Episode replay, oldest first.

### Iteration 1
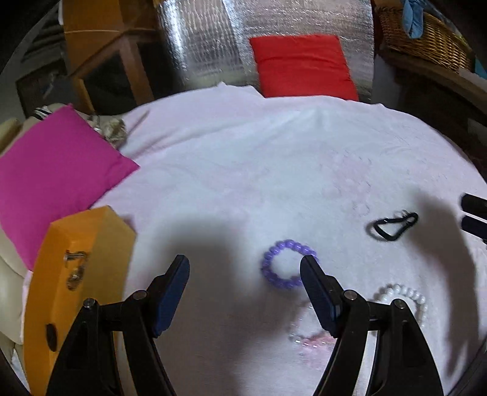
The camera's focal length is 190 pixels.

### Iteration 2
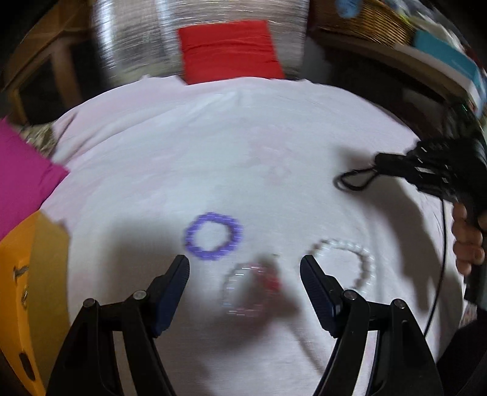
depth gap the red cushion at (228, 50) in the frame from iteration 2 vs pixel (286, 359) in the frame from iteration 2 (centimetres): 43

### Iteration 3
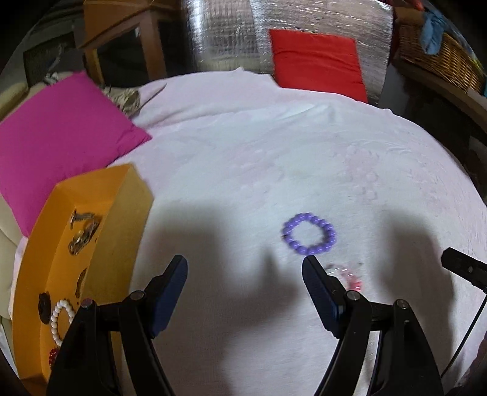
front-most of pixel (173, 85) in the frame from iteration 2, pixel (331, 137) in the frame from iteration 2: pixel (331, 137) in the frame from iteration 2
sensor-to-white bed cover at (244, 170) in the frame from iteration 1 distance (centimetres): 28
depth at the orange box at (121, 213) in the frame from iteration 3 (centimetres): 16
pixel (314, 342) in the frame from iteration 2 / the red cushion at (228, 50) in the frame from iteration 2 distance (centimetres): 84
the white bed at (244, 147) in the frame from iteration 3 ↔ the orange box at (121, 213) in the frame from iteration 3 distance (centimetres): 21
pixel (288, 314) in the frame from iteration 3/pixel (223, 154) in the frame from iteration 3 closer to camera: pixel (288, 314) in the frame from iteration 3
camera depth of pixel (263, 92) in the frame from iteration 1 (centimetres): 60
